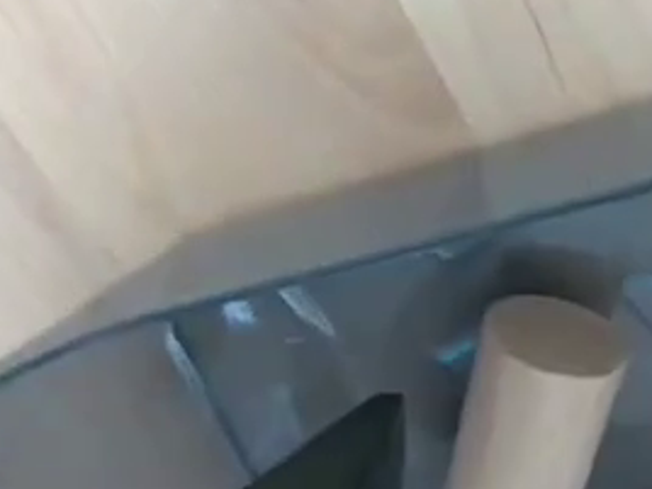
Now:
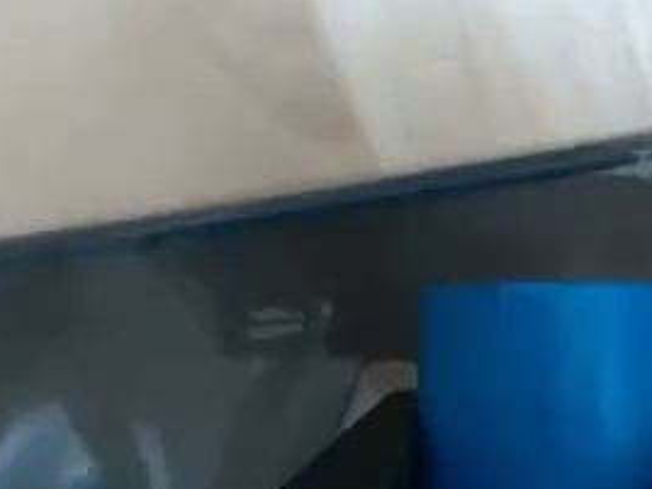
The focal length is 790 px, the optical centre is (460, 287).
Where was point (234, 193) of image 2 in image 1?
[362, 171]
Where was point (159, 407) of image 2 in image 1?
[333, 337]
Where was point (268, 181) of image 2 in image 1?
[387, 158]
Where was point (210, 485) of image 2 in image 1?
[380, 391]
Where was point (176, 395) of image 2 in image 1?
[344, 328]
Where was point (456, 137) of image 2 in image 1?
[537, 104]
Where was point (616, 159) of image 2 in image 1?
out of view
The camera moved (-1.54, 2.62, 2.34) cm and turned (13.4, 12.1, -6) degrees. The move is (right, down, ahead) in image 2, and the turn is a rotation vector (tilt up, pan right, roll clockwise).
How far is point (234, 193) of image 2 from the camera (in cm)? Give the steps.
Same point in image 1: (362, 171)
Lens distortion: small
Without the rotation = (362, 171) rotated by (-13.4, -12.1, 6) degrees = (190, 337)
Shift in y = 337 - 193 = 144 px
Pixels from centre = 337 - 287 = 50 px
Depth = (focal length * move down - pixels from centre * move ahead) / shift = (790 * 2.62 - 50 * 2.34) / 144 = (2069.8 - 117) / 144 = 1952.8 / 144 = 13.6 cm
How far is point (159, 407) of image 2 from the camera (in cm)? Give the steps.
Same point in image 1: (333, 337)
Lens distortion: small
Without the rotation = (333, 337) rotated by (-13.4, -12.1, 6) degrees = (127, 514)
Shift in y = 514 - 407 = 107 px
Pixels from centre = 514 - 287 = 227 px
Depth = (focal length * move down - pixels from centre * move ahead) / shift = (790 * 2.62 - 227 * 2.34) / 107 = (2069.8 - 531.18) / 107 = 1538.62 / 107 = 14.4 cm
